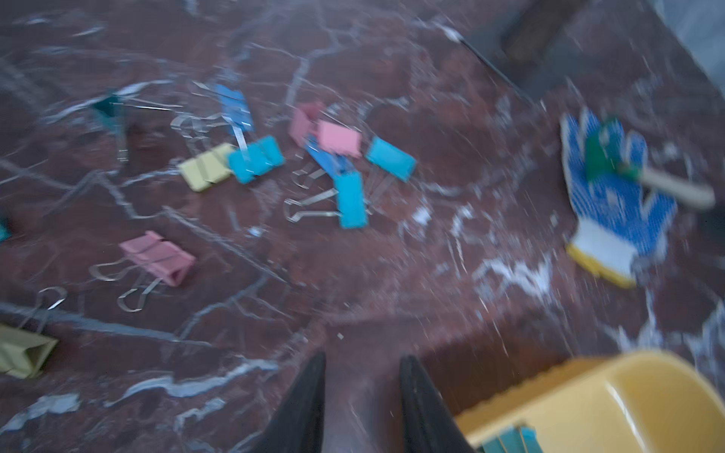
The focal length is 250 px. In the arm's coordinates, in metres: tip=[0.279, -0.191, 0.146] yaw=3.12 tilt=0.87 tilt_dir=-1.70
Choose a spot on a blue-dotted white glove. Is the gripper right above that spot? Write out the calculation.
Blue-dotted white glove: pixel (615, 207)
Going straight down, the gripper lands at: (340, 351)
Gap right in the picture ≈ 0.322 m
Gap up in the picture ≈ 0.143 m
Picture right, in the arm's axes = (cos(yaw), sin(yaw)) = (cos(3.12), sin(3.12)) = (-1.000, 0.022)
Picture up, in the arm's axes = (-sin(yaw), cos(yaw)) = (-0.022, -1.000)
Move = gap right × picture right + gap up × picture up = 0.322 × (-1.000, 0.022) + 0.143 × (-0.022, -1.000) = (-0.325, -0.136) m
New position = tip + move = (0.279, -0.191) + (-0.325, -0.136) = (-0.046, -0.327) m
Length of the move = √((-0.325)² + (-0.136)²) = 0.352 m
Lined up (within 0.02 m)? 0.352 ≥ 0.02, so no
